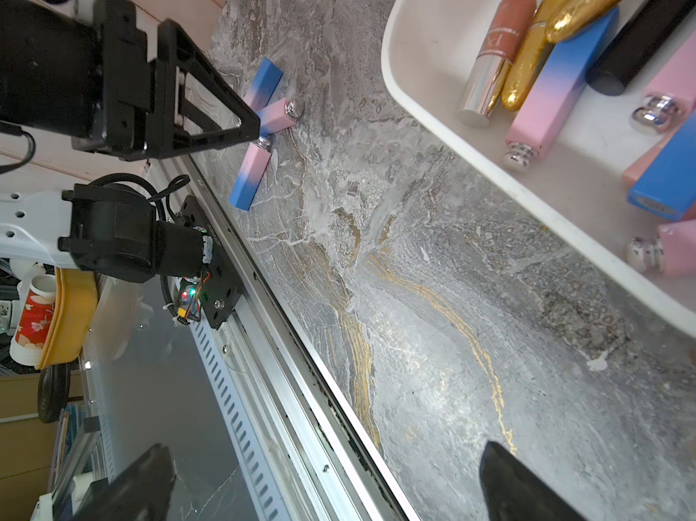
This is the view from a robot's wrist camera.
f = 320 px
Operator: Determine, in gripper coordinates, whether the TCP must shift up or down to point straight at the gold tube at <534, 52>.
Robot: Up.
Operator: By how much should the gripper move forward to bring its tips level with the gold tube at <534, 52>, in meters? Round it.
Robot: Approx. 0.16 m.
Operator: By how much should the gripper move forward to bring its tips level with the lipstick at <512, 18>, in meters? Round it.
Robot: Approx. 0.17 m.
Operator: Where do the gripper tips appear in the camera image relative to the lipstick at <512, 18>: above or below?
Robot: Below.
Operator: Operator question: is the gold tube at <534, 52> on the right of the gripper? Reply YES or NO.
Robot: YES.
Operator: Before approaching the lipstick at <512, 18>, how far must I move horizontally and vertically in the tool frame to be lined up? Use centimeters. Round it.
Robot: Right by 11 cm and up by 13 cm.
